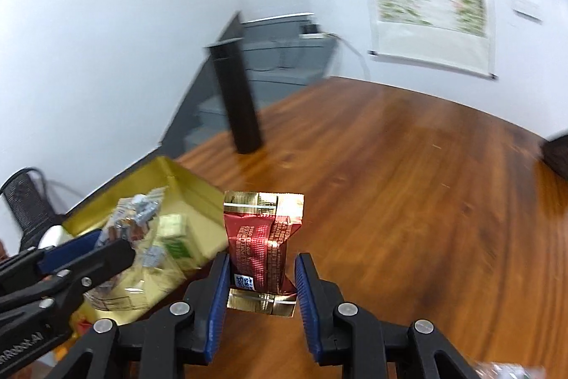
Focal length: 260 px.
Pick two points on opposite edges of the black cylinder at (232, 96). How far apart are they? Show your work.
Real size ≈ 5.1 cm
Edge pixels: (222, 99), (251, 93)
Apparent size = √((251 − 222)² + (99 − 93)²) = 30 px
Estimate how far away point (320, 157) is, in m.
0.434
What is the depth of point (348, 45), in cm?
142.5
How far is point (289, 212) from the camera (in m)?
0.113
